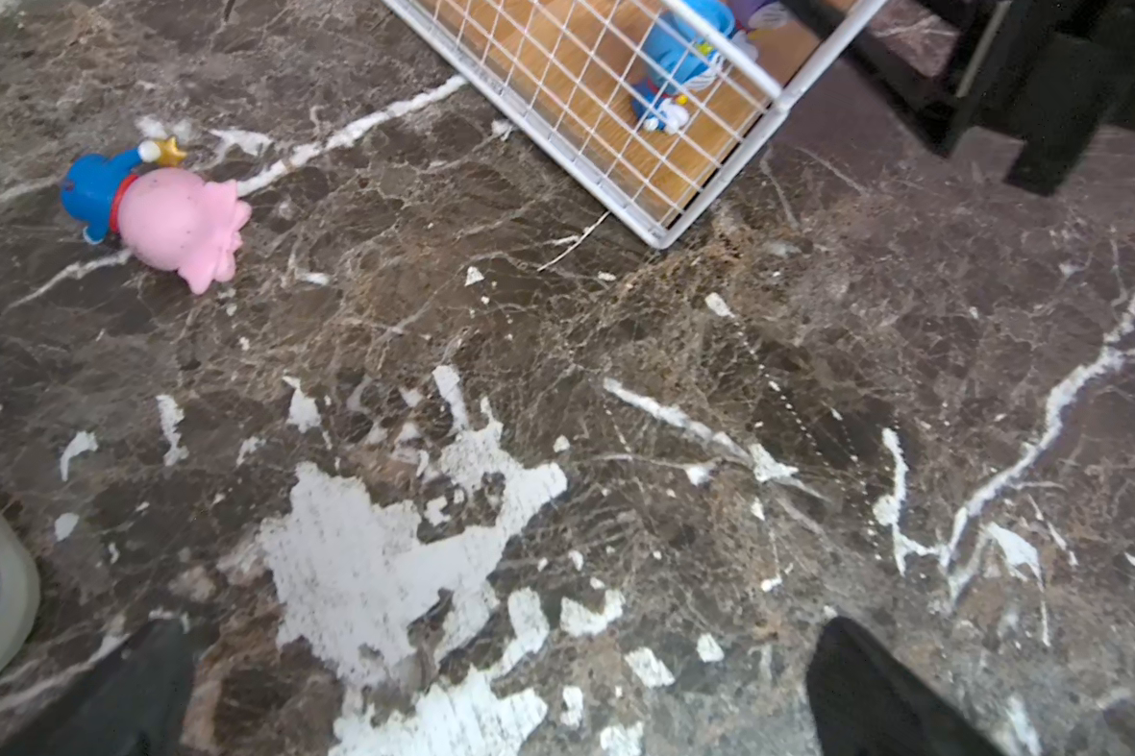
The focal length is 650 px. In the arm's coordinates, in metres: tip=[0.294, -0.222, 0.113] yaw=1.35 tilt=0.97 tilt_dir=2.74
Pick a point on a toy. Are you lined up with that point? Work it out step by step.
Toy: pixel (181, 218)
Spot straight below the gripper: (406, 645)
Error right in the image ~ -0.076 m
Error up in the image ~ 0.104 m
Image right, in the arm's axes = (cos(yaw), sin(yaw)) = (cos(1.35), sin(1.35)) = (0.219, 0.976)
Image up, in the arm's axes = (-sin(yaw), cos(yaw)) = (-0.976, 0.219)
Move = error right * image right + error up * image up = -0.076 * (0.219, 0.976) + 0.104 * (-0.976, 0.219) = (-0.118, -0.051) m
Goal = tip + move = (0.294, -0.222) + (-0.118, -0.051) = (0.176, -0.273) m
Distance to move = sqrt((-0.118)**2 + (-0.051)**2) = 0.129 m
Lined up (within 0.02 m)? 0.129 >= 0.02, so no
